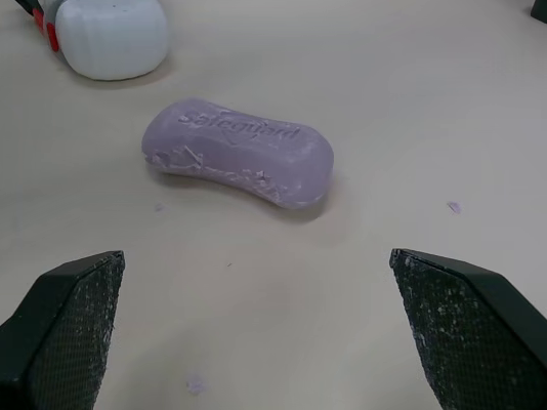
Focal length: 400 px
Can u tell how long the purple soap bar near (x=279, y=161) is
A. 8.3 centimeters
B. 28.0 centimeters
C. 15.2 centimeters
A
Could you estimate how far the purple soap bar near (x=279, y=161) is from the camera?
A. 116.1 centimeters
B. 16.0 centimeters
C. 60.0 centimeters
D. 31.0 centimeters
B
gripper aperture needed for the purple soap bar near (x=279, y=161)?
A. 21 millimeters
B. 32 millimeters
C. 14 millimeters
B
